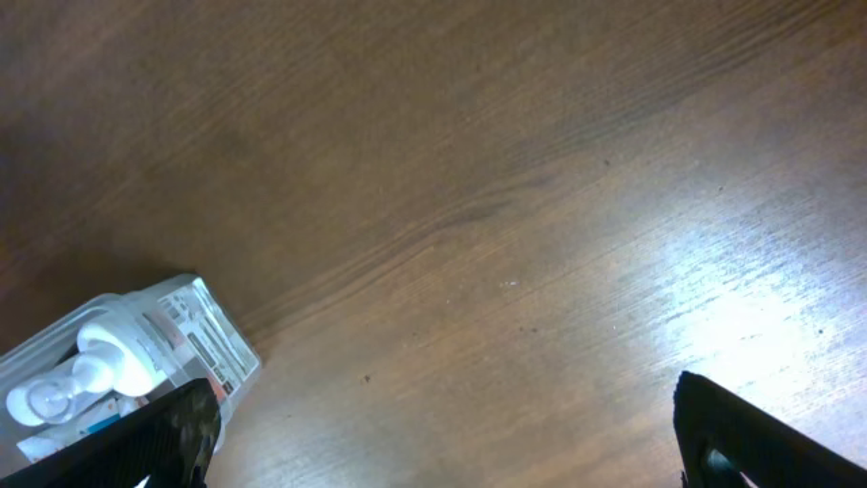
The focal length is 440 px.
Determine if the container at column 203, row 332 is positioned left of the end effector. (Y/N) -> Y
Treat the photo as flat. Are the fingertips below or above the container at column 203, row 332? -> below
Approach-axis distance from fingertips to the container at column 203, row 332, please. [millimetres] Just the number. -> 215
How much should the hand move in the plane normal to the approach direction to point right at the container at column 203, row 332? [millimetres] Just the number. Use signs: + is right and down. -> -182, 140
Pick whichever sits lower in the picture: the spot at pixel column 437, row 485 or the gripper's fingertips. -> the spot at pixel column 437, row 485
